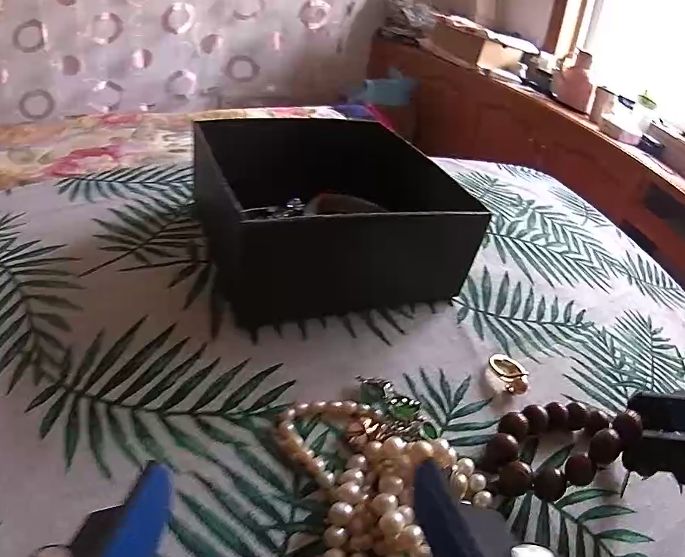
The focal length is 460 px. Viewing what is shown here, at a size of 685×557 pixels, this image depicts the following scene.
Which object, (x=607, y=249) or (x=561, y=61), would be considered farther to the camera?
(x=561, y=61)

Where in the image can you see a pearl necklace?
[368,514]

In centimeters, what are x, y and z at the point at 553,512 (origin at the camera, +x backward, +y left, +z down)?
(-15.5, -9.0, 9.1)

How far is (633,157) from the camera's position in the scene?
3.707 feet

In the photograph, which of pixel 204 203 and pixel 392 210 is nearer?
pixel 204 203

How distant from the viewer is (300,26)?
1902mm

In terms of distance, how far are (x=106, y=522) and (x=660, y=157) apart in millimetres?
1794

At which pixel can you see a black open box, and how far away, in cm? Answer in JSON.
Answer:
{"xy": [338, 225], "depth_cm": 18.6}

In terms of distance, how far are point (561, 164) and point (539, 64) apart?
632mm

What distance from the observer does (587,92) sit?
142.9 cm

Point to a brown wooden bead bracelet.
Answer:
(564,447)

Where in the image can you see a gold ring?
(505, 371)

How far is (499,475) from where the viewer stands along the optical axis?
0.524ft

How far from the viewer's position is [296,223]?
0.18m

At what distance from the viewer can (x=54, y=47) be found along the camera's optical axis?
1.45 metres

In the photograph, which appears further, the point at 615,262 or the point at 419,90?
the point at 419,90

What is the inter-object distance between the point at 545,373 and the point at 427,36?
2.06 m

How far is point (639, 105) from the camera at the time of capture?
133.7 centimetres

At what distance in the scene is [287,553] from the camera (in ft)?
0.41

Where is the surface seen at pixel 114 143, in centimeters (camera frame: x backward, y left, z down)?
(-106.2, 58.6, -37.8)

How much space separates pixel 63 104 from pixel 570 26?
2.23 m
